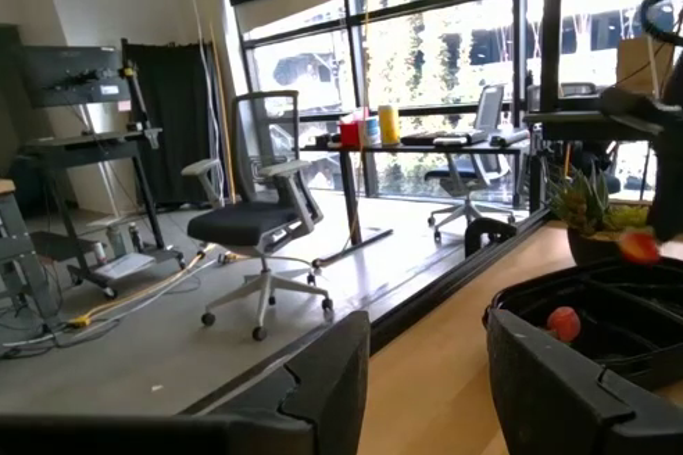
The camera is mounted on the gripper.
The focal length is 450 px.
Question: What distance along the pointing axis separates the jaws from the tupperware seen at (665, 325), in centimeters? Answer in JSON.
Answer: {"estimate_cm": 25.2}

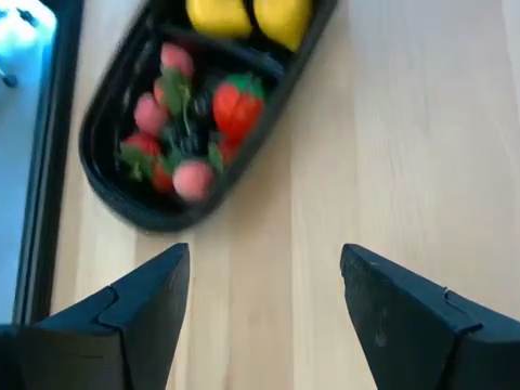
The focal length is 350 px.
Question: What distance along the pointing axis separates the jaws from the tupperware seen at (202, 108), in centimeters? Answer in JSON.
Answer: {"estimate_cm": 19.2}

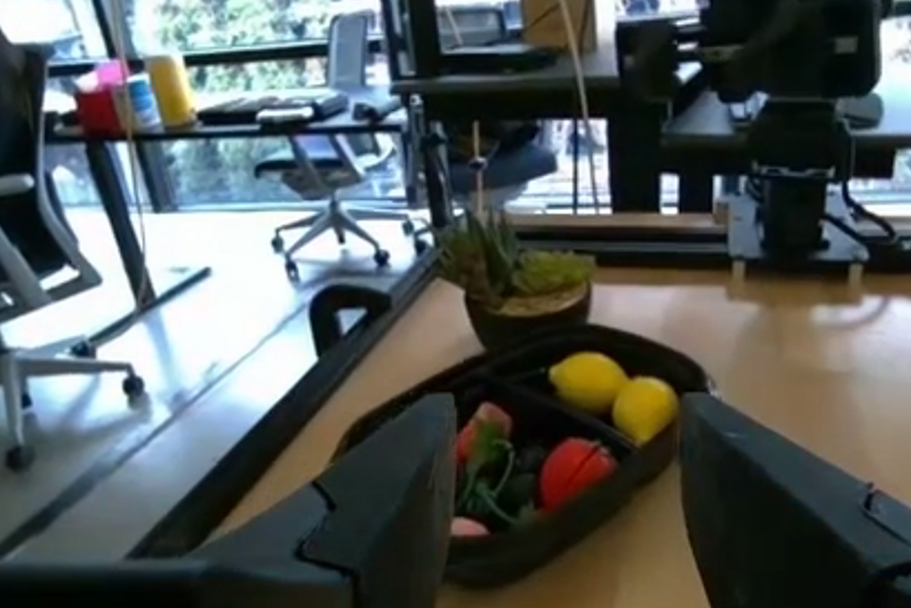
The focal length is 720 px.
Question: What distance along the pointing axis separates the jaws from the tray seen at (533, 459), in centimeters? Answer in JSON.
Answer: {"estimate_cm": 28.1}

